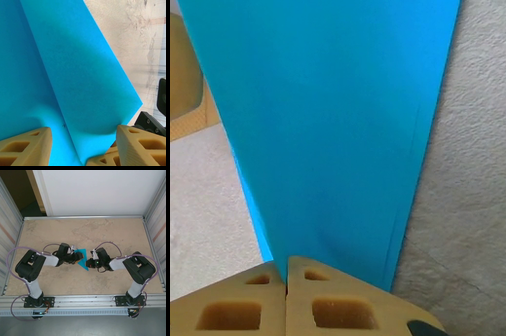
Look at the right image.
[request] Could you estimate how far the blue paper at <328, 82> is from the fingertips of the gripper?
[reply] 50 millimetres
